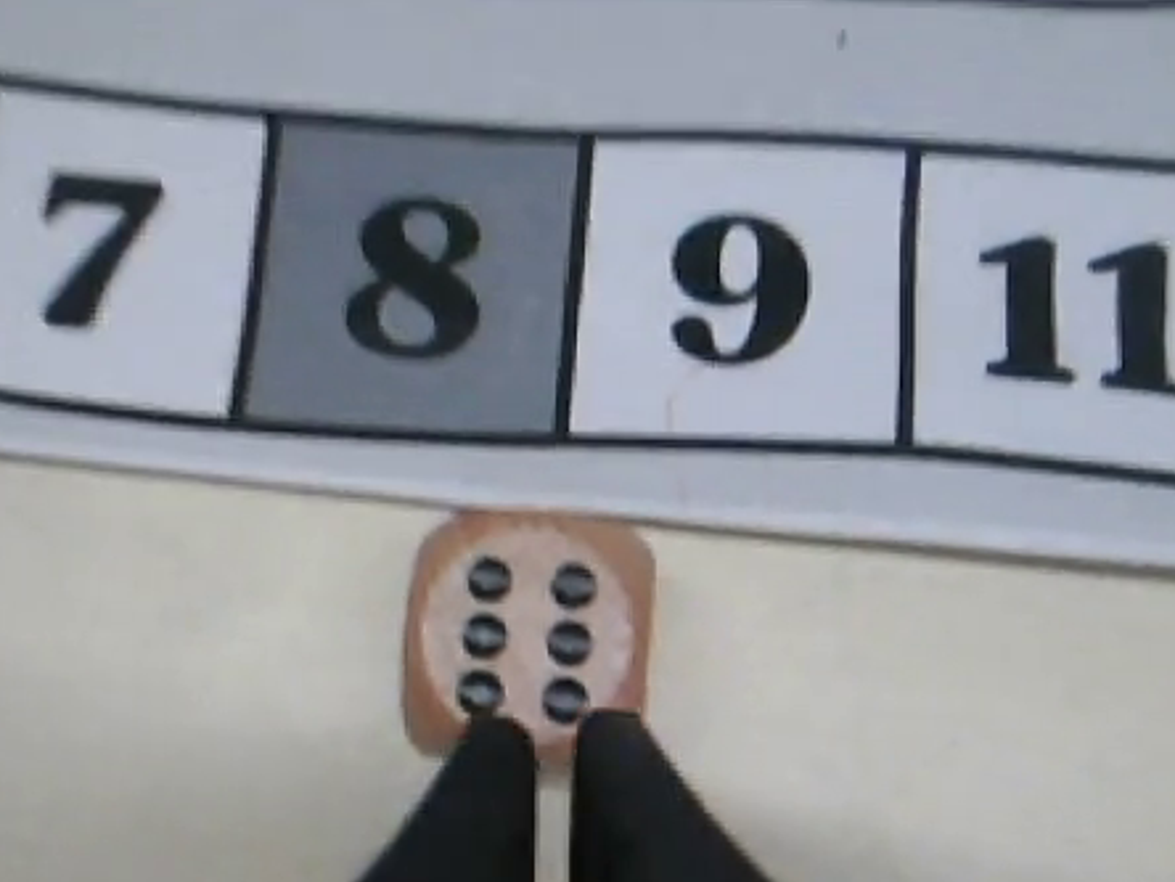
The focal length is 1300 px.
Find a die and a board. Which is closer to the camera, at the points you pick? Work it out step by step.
Die: at (533, 631), depth: about 15.2 cm
Board: at (461, 30), depth: about 19.5 cm
Depths: 15.2 < 19.5
Closer to the camera: die
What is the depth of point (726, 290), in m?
0.185
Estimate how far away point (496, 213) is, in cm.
18.9
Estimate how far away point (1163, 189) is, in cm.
18.3
